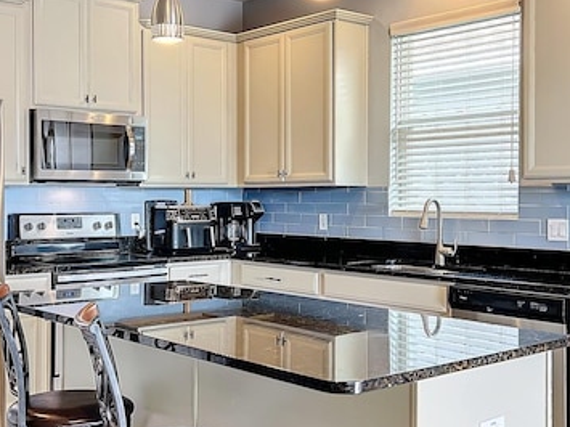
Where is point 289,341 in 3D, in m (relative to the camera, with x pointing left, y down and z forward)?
(-0.01, 0.33, 2.02)

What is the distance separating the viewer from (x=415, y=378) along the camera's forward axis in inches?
66.4

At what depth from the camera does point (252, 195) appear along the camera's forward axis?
19.3 ft

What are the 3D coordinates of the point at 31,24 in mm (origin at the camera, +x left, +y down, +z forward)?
(1469, -1092, 4411)

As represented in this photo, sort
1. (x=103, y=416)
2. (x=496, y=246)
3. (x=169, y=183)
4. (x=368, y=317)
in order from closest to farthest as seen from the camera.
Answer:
(x=103, y=416)
(x=368, y=317)
(x=496, y=246)
(x=169, y=183)

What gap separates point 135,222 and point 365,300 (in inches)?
72.8

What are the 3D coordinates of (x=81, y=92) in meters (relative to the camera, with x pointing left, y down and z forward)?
(1.24, -0.73, 4.64)

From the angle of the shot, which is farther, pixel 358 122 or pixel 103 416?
pixel 358 122

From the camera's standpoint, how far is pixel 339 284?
175 inches

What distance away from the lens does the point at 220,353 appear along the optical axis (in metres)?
1.85

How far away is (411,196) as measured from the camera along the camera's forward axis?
480 centimetres

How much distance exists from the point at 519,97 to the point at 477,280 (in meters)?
1.04

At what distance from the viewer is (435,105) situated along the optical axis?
4655mm

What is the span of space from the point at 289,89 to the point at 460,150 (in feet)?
3.98

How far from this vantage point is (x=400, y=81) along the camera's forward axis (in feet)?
15.9

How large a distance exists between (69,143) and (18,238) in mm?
678

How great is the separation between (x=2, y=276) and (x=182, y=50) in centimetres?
212

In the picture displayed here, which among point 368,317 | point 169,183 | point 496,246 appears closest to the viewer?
point 368,317

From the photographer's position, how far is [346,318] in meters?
2.40

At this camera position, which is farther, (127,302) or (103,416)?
(127,302)

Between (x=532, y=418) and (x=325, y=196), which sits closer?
(x=532, y=418)

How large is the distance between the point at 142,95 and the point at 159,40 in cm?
221

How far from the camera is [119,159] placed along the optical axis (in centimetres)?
482
